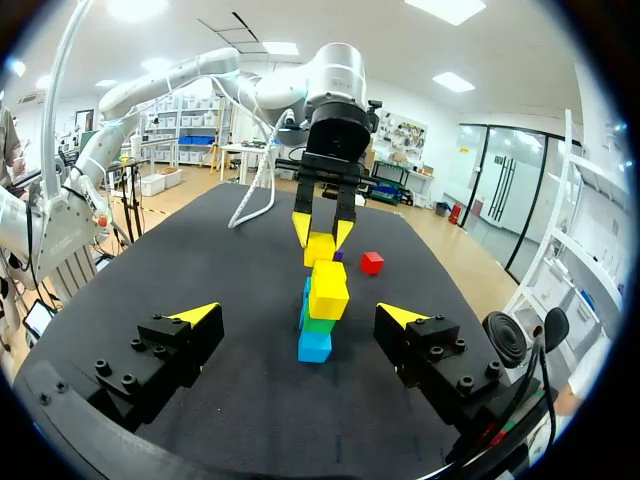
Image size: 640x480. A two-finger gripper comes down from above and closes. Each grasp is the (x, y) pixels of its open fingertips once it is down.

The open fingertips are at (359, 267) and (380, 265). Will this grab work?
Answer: Yes

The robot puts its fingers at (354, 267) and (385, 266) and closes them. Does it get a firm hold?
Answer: Yes

